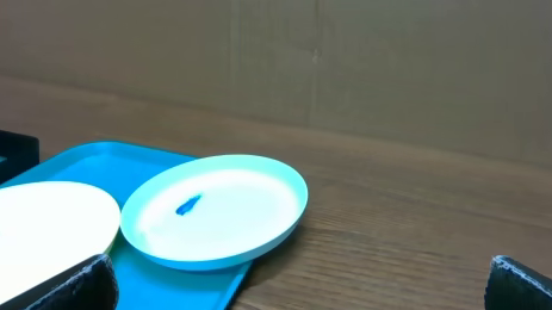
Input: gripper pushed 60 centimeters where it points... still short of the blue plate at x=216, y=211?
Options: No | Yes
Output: No
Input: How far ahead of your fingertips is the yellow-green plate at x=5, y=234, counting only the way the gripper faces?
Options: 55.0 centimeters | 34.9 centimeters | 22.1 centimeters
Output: 22.1 centimeters
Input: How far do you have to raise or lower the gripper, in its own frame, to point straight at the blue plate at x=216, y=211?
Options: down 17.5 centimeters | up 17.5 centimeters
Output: down 17.5 centimeters
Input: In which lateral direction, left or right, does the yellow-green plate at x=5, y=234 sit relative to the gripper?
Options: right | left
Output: left
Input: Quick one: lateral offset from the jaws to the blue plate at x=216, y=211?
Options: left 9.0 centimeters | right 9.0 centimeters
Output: left 9.0 centimeters
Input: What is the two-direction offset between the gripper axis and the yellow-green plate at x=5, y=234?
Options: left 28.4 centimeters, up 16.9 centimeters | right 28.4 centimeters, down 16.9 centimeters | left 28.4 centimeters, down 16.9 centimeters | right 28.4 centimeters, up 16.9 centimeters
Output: left 28.4 centimeters, down 16.9 centimeters
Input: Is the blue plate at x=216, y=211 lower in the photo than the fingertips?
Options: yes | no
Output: no
